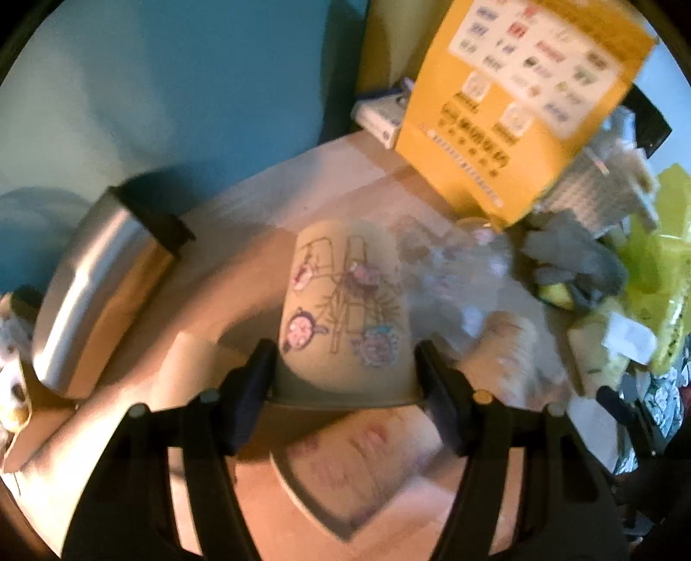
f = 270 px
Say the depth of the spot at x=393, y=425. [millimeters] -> It's roughly 124 millimeters from the lens.
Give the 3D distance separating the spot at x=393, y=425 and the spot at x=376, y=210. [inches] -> approx 7.0 inches
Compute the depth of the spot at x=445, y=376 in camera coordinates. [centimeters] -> That's 8.4 centimeters.
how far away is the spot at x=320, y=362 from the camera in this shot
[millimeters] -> Estimated at 91 millimeters.
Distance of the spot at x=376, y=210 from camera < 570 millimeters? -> yes
